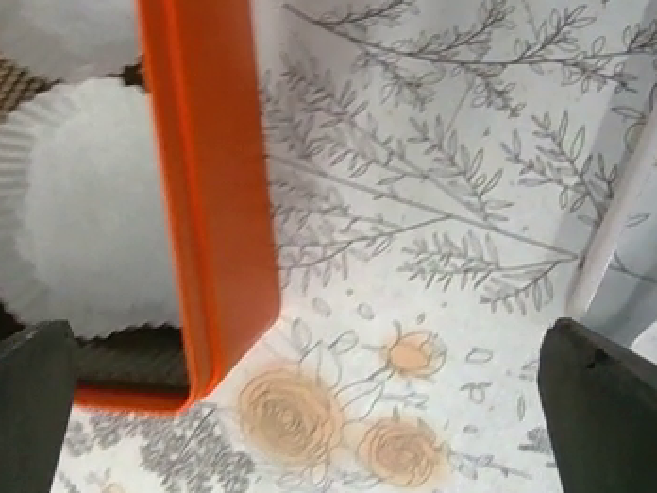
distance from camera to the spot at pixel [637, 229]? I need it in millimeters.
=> 240
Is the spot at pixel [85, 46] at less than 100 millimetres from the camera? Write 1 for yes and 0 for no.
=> 0
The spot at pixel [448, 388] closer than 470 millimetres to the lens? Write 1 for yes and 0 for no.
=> 1
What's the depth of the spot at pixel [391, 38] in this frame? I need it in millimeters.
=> 244
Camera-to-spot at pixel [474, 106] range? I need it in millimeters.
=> 243
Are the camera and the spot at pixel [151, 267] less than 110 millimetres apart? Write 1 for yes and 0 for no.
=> 0
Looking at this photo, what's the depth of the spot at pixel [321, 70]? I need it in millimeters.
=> 253
